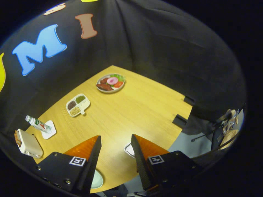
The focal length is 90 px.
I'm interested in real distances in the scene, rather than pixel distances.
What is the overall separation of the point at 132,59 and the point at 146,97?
604 millimetres

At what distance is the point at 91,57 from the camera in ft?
2.162

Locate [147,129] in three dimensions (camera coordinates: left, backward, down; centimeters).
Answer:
(-8.0, -39.4, 16.4)

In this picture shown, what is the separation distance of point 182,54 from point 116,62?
2.276 ft

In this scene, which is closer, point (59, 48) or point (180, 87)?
point (59, 48)

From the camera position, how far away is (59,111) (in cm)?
48.1

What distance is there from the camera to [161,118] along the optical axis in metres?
0.437

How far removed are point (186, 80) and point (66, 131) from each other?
3.323 ft

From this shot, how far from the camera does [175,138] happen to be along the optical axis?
13.69 inches

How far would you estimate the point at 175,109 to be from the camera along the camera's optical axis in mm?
469

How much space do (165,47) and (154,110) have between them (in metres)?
0.607

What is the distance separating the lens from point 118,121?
432 millimetres

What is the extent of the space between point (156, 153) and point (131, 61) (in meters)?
1.024

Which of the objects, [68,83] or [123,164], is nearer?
[123,164]

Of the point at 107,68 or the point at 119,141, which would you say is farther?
the point at 107,68

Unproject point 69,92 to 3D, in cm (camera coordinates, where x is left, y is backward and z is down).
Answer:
(51.8, -63.6, -6.7)

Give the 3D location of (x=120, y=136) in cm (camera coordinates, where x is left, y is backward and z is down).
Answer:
(4.4, -37.2, 19.5)

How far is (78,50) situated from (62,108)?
529 mm

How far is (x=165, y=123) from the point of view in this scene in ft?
1.350

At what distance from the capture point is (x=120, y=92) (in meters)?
0.600

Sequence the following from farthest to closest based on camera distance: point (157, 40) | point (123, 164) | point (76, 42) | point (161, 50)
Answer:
point (161, 50)
point (157, 40)
point (76, 42)
point (123, 164)

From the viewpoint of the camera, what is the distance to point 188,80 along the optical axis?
2.264 ft

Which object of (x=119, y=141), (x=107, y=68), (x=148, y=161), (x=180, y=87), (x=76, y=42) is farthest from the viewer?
(x=107, y=68)
